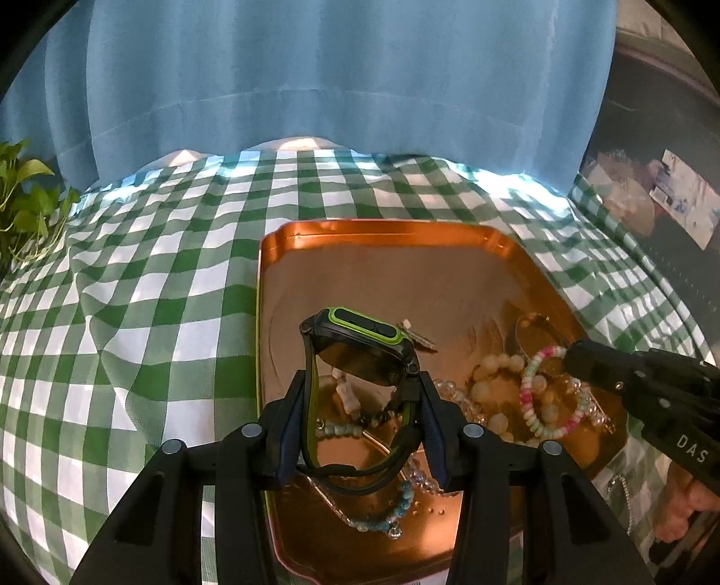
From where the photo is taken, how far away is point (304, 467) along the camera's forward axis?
9.2 cm

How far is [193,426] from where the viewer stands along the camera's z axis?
11.8cm

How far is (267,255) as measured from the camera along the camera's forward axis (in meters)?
0.21

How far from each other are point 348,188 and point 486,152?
23.9 cm

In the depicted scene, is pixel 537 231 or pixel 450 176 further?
pixel 450 176

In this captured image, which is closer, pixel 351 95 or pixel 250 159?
pixel 351 95

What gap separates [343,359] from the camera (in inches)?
4.59

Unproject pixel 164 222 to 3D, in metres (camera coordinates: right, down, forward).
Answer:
(-0.216, -0.090, 0.237)

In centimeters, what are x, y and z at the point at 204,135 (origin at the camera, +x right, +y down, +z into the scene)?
(-22.9, -24.8, 30.1)

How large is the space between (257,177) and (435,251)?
0.818 feet

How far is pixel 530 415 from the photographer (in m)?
0.12

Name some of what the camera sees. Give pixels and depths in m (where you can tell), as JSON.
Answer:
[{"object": "green checked cloth", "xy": [135, 315], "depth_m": 0.158}, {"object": "copper tray", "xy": [383, 230], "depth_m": 0.244}, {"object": "bracelet", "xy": [536, 423]}, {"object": "blue curtain", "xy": [338, 90], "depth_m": 0.299}]

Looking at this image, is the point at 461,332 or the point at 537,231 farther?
the point at 537,231

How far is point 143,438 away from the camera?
0.340 feet

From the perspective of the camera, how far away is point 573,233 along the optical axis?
31.8cm

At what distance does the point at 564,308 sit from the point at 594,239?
31.2cm

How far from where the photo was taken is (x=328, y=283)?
0.21 meters

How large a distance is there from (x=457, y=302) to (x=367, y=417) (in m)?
0.12
